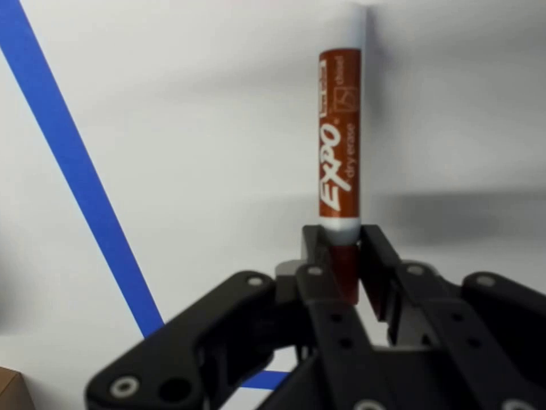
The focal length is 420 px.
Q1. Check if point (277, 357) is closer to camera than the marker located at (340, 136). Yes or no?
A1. no

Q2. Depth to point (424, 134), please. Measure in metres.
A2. 0.190 metres

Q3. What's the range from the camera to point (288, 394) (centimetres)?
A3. 8.3 centimetres

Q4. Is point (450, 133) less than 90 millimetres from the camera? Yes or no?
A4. no

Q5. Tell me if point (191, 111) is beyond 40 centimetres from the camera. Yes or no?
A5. no

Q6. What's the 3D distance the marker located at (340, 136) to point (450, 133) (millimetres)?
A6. 60 millimetres

